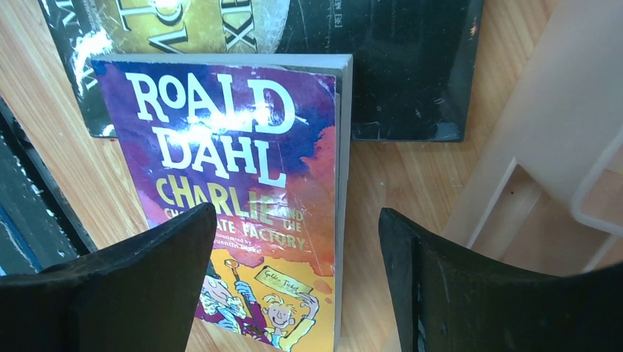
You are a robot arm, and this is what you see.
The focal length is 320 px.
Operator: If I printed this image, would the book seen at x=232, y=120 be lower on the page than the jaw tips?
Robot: No.
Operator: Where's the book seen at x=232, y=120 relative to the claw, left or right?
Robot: Left!
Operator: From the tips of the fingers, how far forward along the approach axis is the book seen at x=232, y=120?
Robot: Still 29 mm.
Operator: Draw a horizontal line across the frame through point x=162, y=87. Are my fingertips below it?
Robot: Yes.
